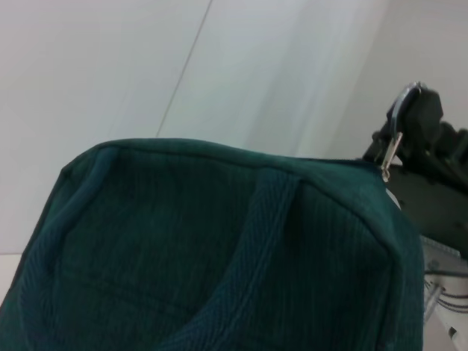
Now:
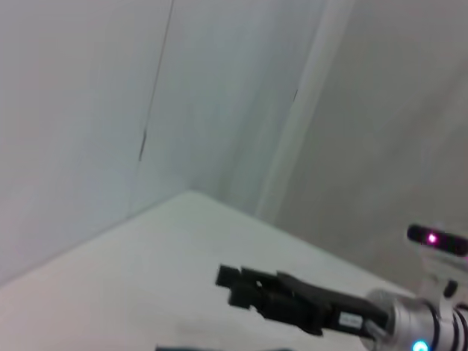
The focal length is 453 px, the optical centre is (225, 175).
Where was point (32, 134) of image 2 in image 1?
[65, 98]
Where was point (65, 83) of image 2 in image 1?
[101, 64]
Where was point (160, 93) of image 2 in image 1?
[172, 120]
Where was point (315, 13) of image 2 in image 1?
[304, 117]
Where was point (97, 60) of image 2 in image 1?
[130, 59]
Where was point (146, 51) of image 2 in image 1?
[168, 72]
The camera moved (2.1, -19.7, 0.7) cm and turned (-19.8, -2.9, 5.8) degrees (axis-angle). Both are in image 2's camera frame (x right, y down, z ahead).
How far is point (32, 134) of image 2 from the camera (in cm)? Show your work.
In image 1: (65, 98)
Lens distortion: small
Corrected for the turn = (65, 98) rotated by (19.8, 2.9, -5.8) degrees = (57, -59)
Parallax in y = -59 - 134 = -193 px
Pixels from centre = -59 - 175 = -234 px
Depth = (focal length * move down - pixels from centre * move ahead) / parallax = (453 * (-19.7) - (-234) * 0.7) / (-193) = (-8924.1 - (-163.8)) / (-193) = -8760.3 / (-193) = 45.4 cm
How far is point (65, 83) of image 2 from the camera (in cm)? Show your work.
In image 1: (101, 64)
Lens distortion: small
Corrected for the turn = (101, 64) rotated by (19.8, 2.9, -5.8) degrees = (87, -107)
Parallax in y = -107 - 83 = -190 px
Pixels from centre = -107 - 175 = -282 px
Depth = (focal length * move down - pixels from centre * move ahead) / parallax = (453 * (-19.7) - (-282) * 0.7) / (-190) = (-8924.1 - (-197.4)) / (-190) = -8726.7 / (-190) = 45.9 cm
